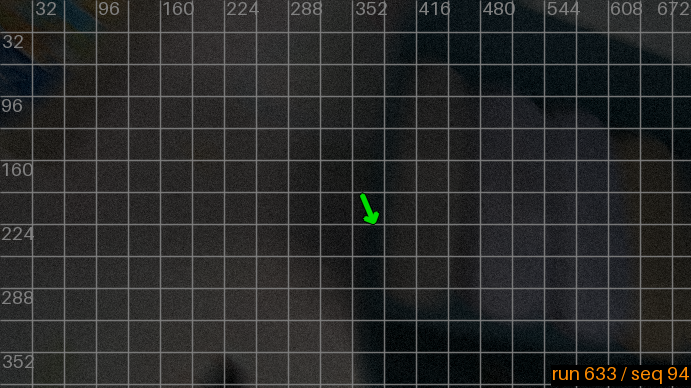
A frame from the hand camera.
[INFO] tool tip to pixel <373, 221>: 7 cm
